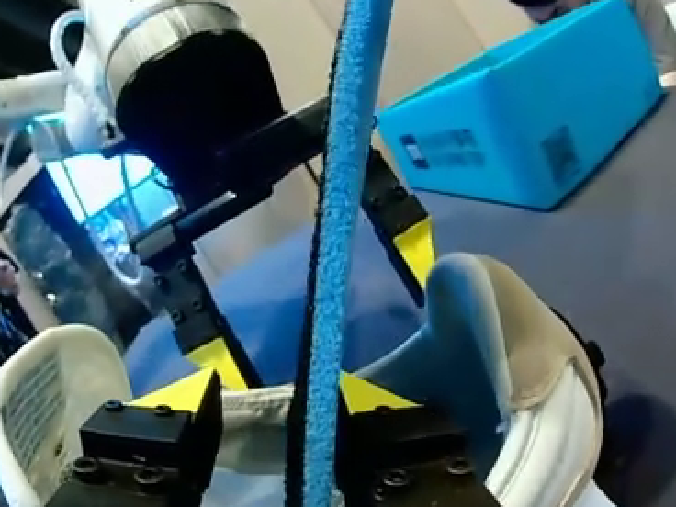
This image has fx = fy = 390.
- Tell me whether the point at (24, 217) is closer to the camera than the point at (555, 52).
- nope
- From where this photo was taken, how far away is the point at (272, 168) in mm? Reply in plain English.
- That's 182 millimetres.
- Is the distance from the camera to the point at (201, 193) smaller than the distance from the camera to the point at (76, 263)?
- yep
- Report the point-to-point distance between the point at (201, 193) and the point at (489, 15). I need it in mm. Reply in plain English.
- I'd say 2472 millimetres.
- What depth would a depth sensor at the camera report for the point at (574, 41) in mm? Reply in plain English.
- Somewhere near 298 millimetres.
